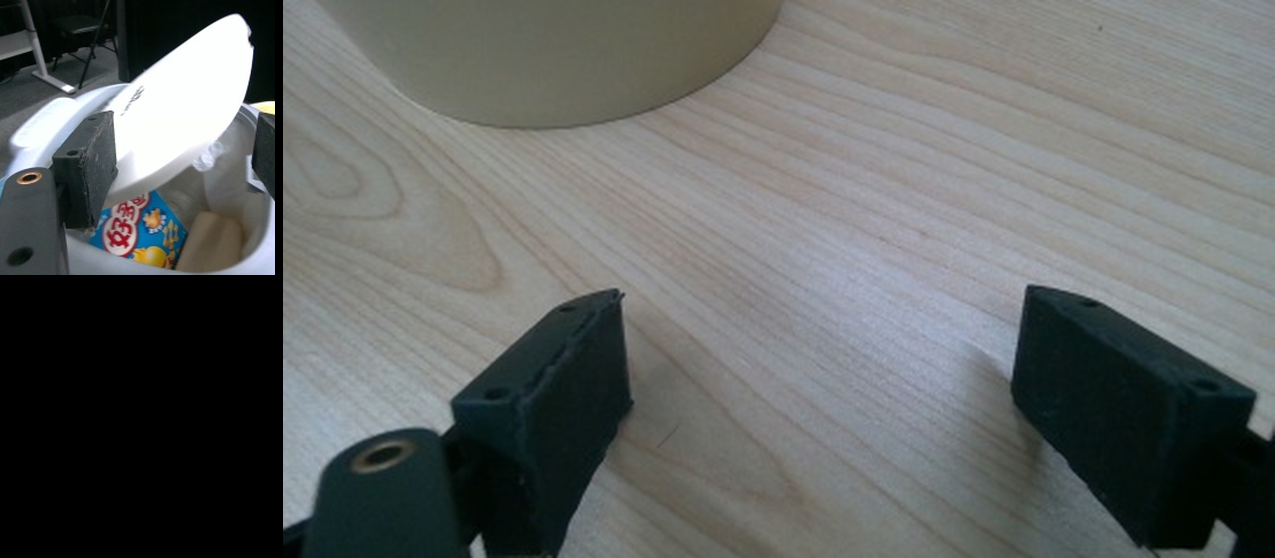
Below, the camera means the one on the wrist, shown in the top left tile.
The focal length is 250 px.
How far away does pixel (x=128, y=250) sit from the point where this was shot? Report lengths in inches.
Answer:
10 inches.
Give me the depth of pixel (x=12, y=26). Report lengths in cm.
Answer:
204 centimeters.
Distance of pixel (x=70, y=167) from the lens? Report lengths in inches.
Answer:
3 inches.
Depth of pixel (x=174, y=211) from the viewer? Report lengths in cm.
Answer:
33 centimeters.
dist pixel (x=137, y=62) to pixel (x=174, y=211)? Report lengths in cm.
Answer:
145 centimeters.
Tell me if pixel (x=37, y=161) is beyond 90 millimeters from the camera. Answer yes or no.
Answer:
Yes.
